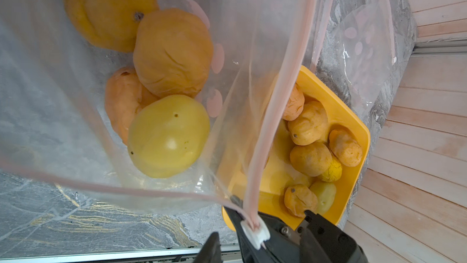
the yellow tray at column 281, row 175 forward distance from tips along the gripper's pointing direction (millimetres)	262
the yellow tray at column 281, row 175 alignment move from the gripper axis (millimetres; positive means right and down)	[45, 184]
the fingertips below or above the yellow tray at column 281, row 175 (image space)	below
